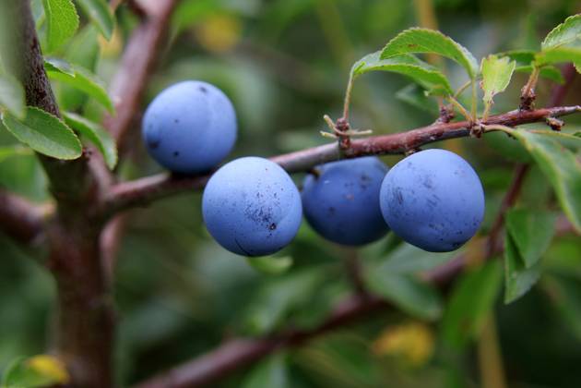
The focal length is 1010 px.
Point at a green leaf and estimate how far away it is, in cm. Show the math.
Pixel: (406, 69)
Edge pixels: (357, 61), (449, 83)
Span in pixels = √((449 - 357)² + (83 - 61)²) = 95 px
True span ≈ 1.2 cm
Depth = focal length · true span / span in pixels = 1010 · 1.2 / 95 = 12.8 cm
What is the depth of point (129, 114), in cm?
16.3
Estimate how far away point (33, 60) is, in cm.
11.5
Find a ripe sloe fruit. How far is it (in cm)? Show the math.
Pixel: (432, 200)
Edge pixels: (386, 175), (479, 225)
Span in pixels = √((479 - 386)² + (225 - 175)²) = 106 px
True span ≈ 1.3 cm
Depth = focal length · true span / span in pixels = 1010 · 1.3 / 106 = 12.4 cm
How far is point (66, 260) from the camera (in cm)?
15.1
